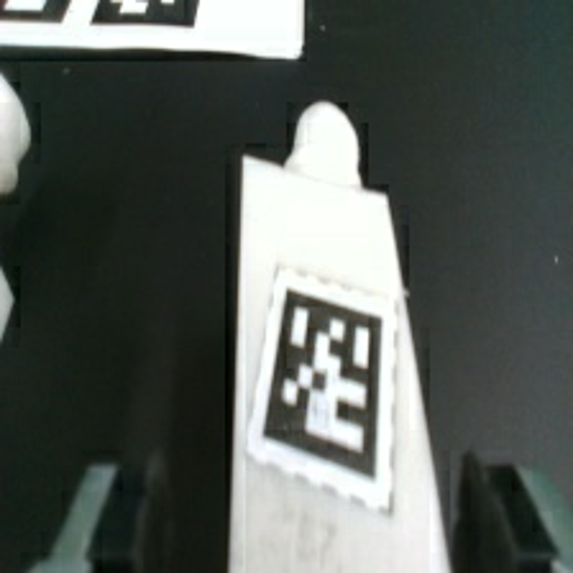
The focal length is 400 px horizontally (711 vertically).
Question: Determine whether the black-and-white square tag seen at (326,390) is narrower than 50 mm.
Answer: Yep.

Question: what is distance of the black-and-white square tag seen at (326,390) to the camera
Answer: Approximately 75 mm.

